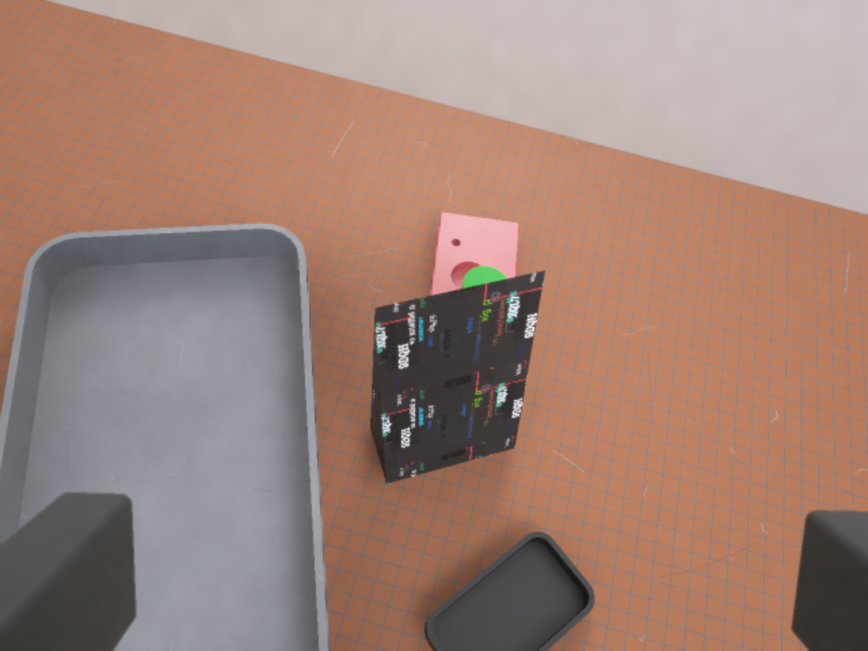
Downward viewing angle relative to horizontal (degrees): 60
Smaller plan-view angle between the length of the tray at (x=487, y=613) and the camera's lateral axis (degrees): 38
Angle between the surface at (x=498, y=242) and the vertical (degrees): 90
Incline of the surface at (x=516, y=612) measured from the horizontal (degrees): 0
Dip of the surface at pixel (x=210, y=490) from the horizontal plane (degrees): 0
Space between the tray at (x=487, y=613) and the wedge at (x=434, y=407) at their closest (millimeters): 41
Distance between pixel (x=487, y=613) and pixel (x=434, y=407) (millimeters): 91
